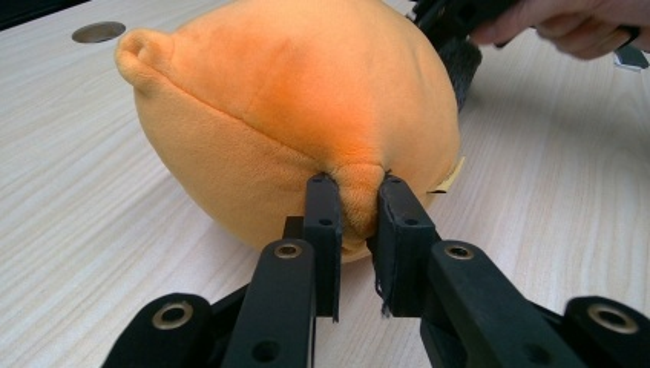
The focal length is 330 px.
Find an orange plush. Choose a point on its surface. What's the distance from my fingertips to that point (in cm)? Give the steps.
Where the fingertips would meet: pixel (353, 206), depth ≈ 11.4 cm
Orange plush: pixel (292, 89), depth ≈ 10.9 cm
Forward = object depth − fingertip depth = 10.9 − 11.4 = -0.5 cm
Right of the fingertips ≈ -2.0 cm
Down from the fingertips ≈ -3.8 cm
Total distance = √(forward² + right² + down²) = √((-0.5)² + (-2.0)² + (-3.8)²) = 4.3 cm
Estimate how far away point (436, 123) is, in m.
0.13
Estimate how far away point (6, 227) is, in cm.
17.8
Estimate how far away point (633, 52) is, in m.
0.31
